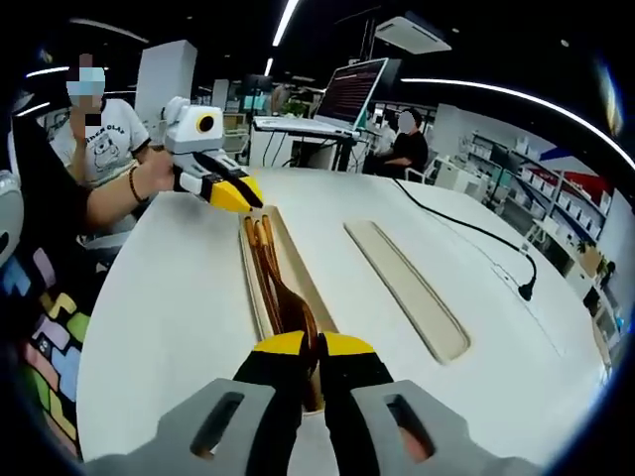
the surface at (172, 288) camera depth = 6.2 inches.
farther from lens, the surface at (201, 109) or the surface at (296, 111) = The surface at (296, 111).
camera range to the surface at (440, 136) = 170.6 inches.
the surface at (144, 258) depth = 6.9 inches.
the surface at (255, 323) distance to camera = 5.9 inches.
